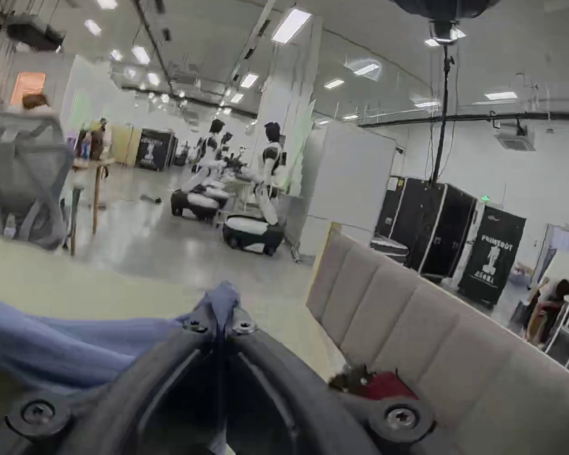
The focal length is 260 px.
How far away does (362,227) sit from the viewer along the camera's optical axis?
10.632 ft

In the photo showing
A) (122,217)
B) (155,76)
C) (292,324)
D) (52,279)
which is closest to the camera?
(52,279)

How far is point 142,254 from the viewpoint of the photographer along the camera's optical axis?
203.5 cm

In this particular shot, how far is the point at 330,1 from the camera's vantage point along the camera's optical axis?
3935 mm

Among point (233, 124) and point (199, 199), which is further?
point (233, 124)

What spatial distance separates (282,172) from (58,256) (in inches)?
108.71

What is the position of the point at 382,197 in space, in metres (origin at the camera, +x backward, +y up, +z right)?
(-3.178, 0.350, 1.271)

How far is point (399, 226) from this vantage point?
408.4 centimetres

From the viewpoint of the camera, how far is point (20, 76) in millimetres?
3178

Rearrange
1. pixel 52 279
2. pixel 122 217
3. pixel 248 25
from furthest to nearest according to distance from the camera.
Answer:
pixel 248 25 > pixel 122 217 > pixel 52 279

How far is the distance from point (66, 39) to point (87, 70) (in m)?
1.172

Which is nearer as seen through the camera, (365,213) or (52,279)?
(52,279)

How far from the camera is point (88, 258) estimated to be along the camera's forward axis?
1604 millimetres

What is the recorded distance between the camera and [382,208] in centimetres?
457.1

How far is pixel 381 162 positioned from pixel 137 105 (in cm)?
670.7

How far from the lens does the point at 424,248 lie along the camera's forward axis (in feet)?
11.534

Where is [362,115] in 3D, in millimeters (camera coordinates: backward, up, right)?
(-6859, 3114, 2369)

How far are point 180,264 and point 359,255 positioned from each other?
5.711ft

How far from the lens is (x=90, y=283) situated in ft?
2.242

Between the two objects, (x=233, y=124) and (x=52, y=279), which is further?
(x=233, y=124)

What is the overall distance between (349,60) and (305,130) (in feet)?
12.969

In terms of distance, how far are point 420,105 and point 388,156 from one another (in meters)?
5.175

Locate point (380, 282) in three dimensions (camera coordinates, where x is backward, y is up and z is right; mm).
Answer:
(-736, -165, 289)
